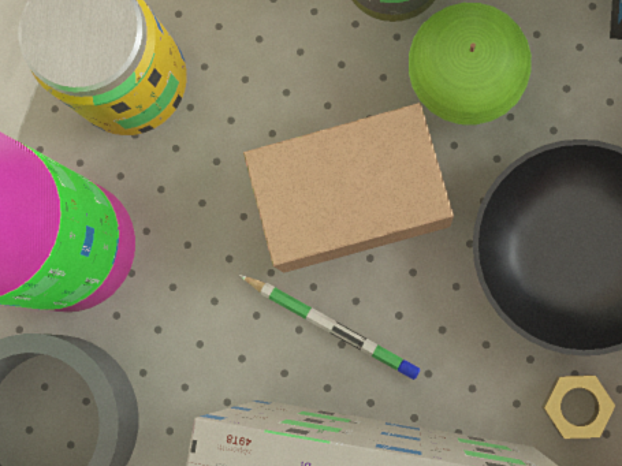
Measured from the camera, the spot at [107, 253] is sixty-four centimetres away.
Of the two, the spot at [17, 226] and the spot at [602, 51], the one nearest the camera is the spot at [17, 226].
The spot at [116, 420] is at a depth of sixty-four centimetres.
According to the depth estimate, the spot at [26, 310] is seventy centimetres from the camera.
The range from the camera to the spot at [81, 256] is sixty centimetres.
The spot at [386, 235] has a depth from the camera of sixty-four centimetres.
